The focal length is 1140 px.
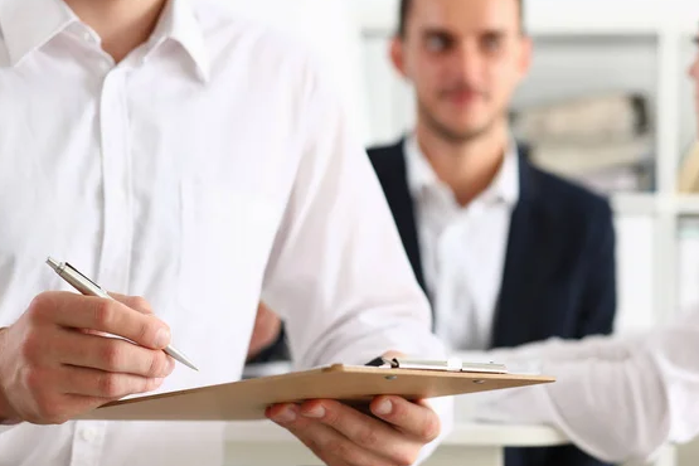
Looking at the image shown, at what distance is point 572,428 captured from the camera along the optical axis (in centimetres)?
153

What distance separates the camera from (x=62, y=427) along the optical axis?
3.52 ft

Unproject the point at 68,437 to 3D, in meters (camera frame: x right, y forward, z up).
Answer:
(-0.27, 1.08, -0.19)

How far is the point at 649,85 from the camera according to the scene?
10.6ft

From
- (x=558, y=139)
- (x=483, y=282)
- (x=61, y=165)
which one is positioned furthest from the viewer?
(x=558, y=139)

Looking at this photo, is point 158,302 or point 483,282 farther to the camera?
point 483,282

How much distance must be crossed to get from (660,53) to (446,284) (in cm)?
135

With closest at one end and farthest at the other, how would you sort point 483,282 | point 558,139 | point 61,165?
point 61,165 < point 483,282 < point 558,139

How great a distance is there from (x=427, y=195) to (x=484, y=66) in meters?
0.32

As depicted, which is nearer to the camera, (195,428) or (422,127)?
(195,428)

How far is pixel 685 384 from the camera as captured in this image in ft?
5.00

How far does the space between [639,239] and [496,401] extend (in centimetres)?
171

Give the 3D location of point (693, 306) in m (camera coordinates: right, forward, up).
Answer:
(0.48, 1.59, -0.10)

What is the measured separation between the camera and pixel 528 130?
3.14m

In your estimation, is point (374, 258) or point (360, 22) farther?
point (360, 22)

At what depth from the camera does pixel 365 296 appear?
48.0 inches

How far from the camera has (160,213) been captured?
3.65 feet

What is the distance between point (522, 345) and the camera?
2.04 metres

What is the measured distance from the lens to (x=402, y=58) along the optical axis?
2.57 m

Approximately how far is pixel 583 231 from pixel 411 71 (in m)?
0.57

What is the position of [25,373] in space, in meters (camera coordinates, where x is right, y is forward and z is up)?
(-0.23, 0.82, -0.10)

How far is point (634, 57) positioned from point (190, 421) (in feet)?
7.89
